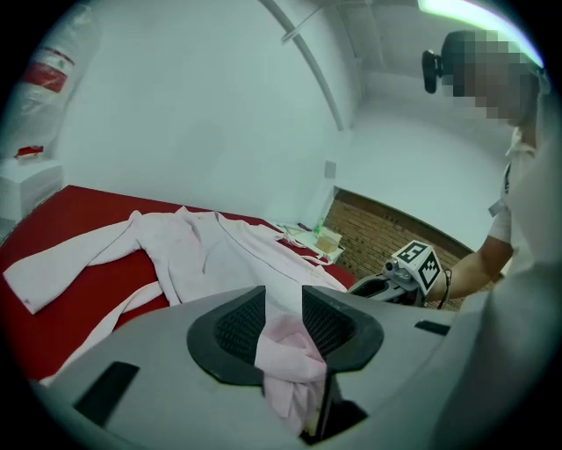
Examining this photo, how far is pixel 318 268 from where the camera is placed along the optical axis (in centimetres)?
50.5

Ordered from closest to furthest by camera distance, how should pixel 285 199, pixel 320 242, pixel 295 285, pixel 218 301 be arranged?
pixel 218 301, pixel 295 285, pixel 320 242, pixel 285 199

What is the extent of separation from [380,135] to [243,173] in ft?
5.819

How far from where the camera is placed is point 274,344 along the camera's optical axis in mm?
177

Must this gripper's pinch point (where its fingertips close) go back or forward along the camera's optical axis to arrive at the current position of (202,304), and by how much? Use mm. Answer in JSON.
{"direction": "back", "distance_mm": 50}

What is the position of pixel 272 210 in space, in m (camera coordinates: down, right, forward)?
(-0.107, -0.107, 1.139)

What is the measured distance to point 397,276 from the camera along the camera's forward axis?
0.202m

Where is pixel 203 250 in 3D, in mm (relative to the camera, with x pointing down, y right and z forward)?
(78, -227, 330)

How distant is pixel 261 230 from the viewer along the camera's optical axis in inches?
27.72

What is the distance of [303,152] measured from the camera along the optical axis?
1.121m

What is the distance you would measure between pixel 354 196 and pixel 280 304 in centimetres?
169.0

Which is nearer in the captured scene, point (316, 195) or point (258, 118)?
point (258, 118)

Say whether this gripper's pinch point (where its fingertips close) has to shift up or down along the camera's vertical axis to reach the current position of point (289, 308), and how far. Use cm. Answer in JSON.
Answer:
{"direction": "down", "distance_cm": 14.9}

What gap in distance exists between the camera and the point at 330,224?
5.693ft

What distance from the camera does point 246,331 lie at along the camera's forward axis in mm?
67

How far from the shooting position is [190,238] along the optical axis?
34.9 centimetres

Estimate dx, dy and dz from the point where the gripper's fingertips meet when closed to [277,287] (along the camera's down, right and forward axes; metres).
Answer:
(0.126, -0.027, 0.233)

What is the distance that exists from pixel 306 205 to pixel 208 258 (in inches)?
53.81

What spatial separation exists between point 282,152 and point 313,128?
1.492 feet

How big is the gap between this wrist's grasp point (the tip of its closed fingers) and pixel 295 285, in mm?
311

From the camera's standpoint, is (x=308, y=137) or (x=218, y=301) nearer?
(x=218, y=301)

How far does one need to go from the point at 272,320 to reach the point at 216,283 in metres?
0.140

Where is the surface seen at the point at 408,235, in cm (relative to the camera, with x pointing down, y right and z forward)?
(15.4, 143.6, 120.7)

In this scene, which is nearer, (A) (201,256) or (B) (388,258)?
(A) (201,256)

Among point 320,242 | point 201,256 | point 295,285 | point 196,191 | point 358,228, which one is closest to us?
point 201,256

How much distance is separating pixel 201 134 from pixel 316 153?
1.095 metres

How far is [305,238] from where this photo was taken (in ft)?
3.486
